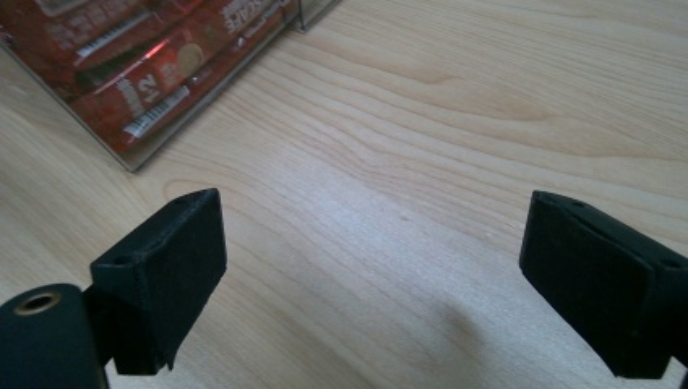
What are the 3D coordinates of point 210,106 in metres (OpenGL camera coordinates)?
(-0.065, 0.043, -0.172)

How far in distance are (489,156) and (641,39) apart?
134 millimetres

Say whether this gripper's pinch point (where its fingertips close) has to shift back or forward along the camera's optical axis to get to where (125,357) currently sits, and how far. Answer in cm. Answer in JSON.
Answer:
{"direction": "back", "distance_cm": 5.0}

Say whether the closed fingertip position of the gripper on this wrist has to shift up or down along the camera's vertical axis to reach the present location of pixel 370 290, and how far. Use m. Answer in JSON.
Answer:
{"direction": "down", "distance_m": 0.027}

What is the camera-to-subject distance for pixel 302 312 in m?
0.12

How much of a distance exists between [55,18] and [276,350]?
4.73 inches

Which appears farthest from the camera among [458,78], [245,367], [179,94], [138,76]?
[458,78]

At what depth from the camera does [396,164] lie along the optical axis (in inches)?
5.97

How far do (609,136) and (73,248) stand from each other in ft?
0.75

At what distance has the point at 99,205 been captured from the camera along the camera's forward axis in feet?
0.47

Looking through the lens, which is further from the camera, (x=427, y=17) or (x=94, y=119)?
(x=427, y=17)

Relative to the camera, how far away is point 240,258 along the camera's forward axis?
5.08 inches

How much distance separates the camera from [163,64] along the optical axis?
0.14 meters

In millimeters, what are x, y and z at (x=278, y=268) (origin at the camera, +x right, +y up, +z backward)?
(-23, -27, -127)

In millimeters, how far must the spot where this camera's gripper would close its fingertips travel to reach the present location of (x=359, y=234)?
23

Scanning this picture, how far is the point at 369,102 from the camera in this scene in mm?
172

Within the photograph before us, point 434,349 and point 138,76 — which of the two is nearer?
point 434,349

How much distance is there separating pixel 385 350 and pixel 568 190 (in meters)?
0.10

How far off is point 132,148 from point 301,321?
3.88 inches

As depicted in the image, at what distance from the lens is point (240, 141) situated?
6.29 inches

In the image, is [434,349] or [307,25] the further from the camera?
[307,25]

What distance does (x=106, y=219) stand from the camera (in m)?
0.14

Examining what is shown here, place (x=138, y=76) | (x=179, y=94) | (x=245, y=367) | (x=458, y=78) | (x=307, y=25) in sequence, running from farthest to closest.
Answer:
(x=307, y=25) → (x=458, y=78) → (x=179, y=94) → (x=138, y=76) → (x=245, y=367)

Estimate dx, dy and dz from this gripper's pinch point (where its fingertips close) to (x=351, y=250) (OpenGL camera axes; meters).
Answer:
(-0.006, -0.014, -0.018)

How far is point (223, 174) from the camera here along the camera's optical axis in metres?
0.15

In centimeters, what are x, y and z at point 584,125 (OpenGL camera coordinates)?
(11.2, 3.2, -16.3)
